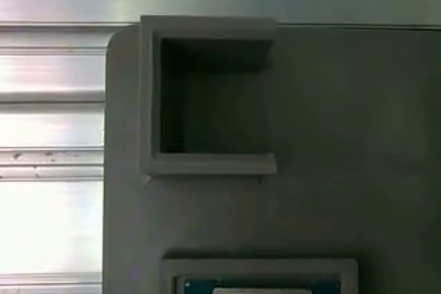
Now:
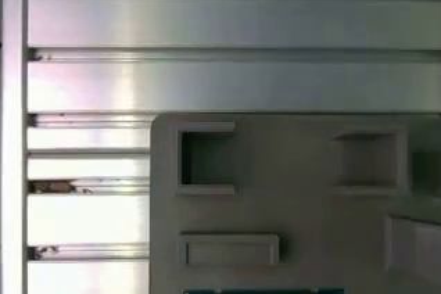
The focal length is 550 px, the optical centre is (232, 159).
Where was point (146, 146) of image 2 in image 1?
[97, 89]
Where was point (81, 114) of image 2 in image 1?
out of view
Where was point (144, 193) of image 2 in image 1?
[95, 178]
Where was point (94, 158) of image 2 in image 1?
[1, 112]
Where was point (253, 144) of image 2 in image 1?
[300, 84]
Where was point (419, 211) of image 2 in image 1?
out of view
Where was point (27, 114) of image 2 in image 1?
out of view
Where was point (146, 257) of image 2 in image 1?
out of view
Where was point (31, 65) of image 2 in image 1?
out of view
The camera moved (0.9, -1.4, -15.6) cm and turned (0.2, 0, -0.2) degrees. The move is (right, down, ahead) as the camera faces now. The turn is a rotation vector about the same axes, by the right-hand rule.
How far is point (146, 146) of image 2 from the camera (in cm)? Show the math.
Same point in image 1: (97, 89)
Lens distortion: small
Corrected for the turn = (97, 89) rotated by (-0.2, 0, 0.2) degrees = (97, 90)
Shift in y = 90 − 146 = -56 px
Pixels from centre = 90 − 159 = -69 px
Depth = (focal length × move down − pixels from centre × move ahead) ÷ shift = (550 × (-1.4) − (-69) × (-15.6)) ÷ (-56) = (-770 − 1076.4) ÷ (-56) = -1846.4 ÷ (-56) = 33.0 cm
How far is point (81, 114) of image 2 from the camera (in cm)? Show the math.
Same point in image 1: out of view, so can't triangulate
Depth by eye ≈ 33.0 cm
